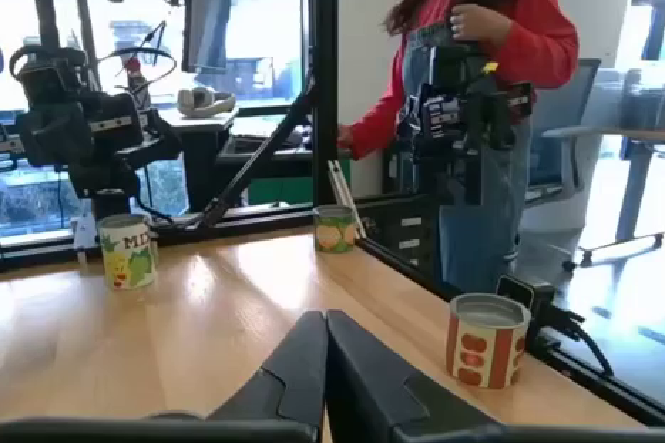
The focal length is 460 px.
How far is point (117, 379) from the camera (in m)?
0.41
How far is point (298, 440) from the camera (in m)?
0.04
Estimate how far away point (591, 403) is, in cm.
36.7
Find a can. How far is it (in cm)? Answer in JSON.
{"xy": [490, 321], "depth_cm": 39.3}
